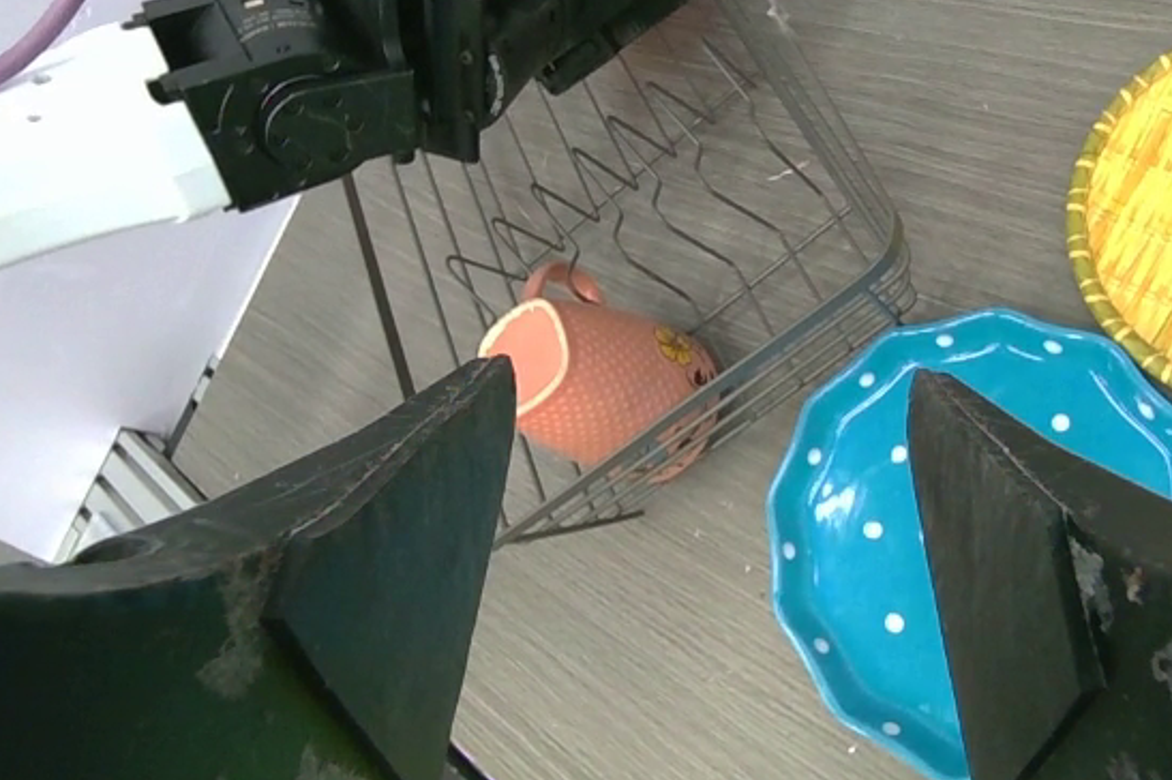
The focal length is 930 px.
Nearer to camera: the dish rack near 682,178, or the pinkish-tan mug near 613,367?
pinkish-tan mug
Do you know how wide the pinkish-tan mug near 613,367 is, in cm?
8.3
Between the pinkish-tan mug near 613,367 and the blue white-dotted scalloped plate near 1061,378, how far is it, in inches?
7.7
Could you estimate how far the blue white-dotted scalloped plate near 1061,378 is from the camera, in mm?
405
